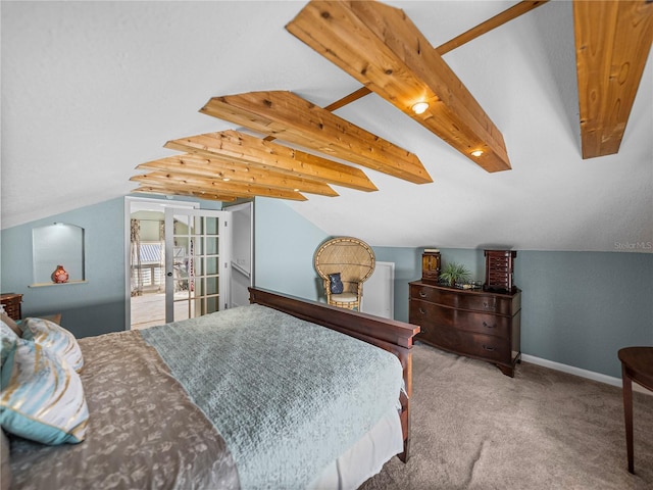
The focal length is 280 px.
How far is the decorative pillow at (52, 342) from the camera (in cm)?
150.2
